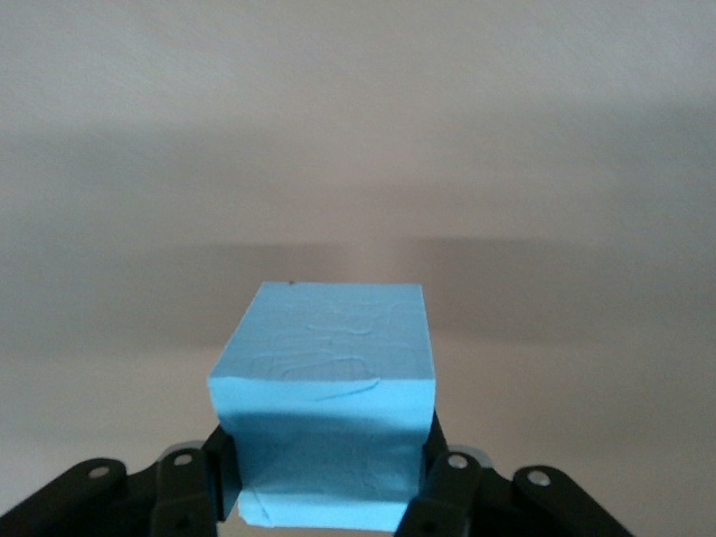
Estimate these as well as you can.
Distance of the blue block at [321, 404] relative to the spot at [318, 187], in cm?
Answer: 14.6 cm
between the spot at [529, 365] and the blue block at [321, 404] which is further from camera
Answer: the spot at [529, 365]
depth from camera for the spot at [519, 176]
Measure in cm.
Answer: 23.0 cm
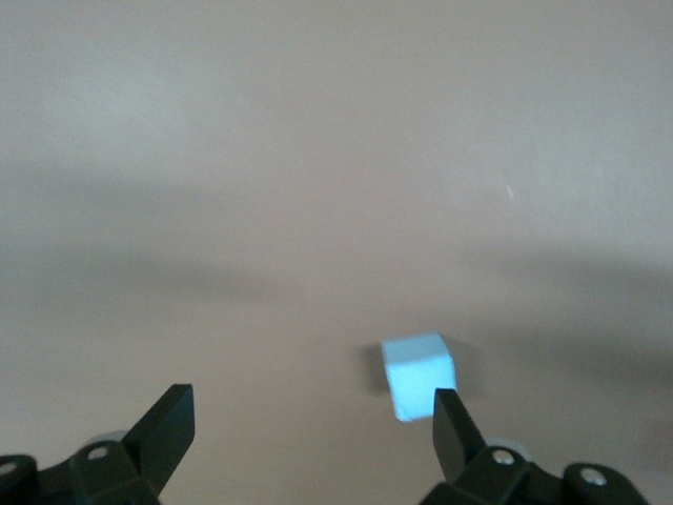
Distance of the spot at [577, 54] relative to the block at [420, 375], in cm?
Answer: 32.5 cm
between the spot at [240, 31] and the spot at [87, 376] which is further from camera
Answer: the spot at [87, 376]
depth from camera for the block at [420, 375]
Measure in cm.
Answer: 37.8 cm
